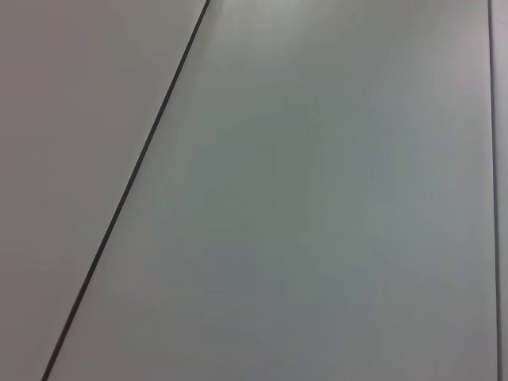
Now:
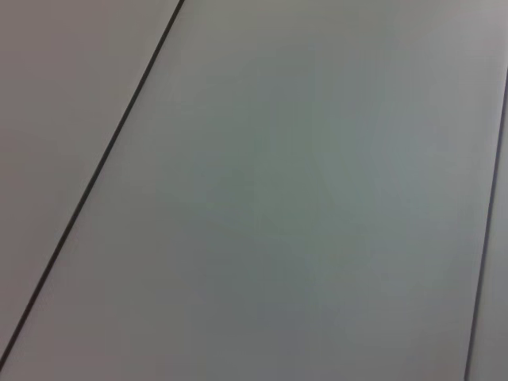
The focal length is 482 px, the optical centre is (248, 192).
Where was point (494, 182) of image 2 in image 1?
[501, 254]
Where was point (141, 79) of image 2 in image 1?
[131, 181]
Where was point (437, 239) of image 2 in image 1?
[453, 321]
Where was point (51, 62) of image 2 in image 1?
[38, 173]
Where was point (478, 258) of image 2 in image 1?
[497, 337]
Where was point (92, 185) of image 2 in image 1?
[83, 297]
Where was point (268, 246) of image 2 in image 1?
[275, 346]
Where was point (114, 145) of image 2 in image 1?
[106, 251]
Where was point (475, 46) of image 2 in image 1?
[460, 118]
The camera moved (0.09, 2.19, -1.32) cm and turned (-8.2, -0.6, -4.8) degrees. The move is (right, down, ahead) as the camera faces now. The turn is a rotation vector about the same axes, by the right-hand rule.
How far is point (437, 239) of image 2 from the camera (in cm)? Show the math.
Match in image 1: (453, 321)
Lens distortion: small
With the camera's turn undone = (453, 321) rotated by (8.2, 0.6, 4.8) degrees = (444, 266)
Shift in y = 266 - 239 = 27 px
Pixels from centre = 266 - 192 = 74 px
Depth = (focal length · move down - pixels from centre · move ahead) / shift = (482 · 2.19 - 74 · (-1.32)) / 27 = (1055.58 - (-97.68)) / 27 = 1153.26 / 27 = 42.7 cm
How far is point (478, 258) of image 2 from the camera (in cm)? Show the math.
Match in image 1: (497, 337)
Lens distortion: small
With the camera's turn undone = (497, 337) rotated by (8.2, 0.6, 4.8) degrees = (485, 285)
Shift in y = 285 - 258 = 27 px
Pixels from centre = 285 - 192 = 93 px
Depth = (focal length · move down - pixels from centre · move ahead) / shift = (482 · 2.19 - 93 · (-1.32)) / 27 = (1055.58 - (-122.76)) / 27 = 1178.34 / 27 = 43.6 cm
